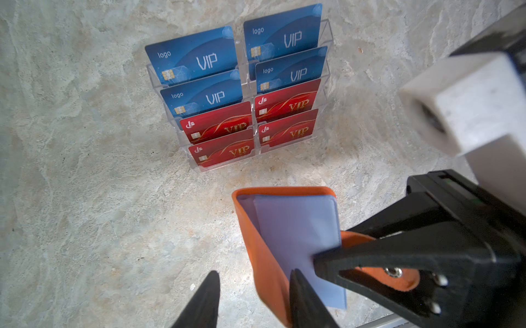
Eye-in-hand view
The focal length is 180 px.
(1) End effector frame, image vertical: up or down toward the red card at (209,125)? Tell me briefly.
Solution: Up.
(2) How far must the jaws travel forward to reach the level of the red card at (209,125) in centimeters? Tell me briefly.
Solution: 16.9 centimeters along the approach axis.
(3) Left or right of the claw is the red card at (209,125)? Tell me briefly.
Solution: left
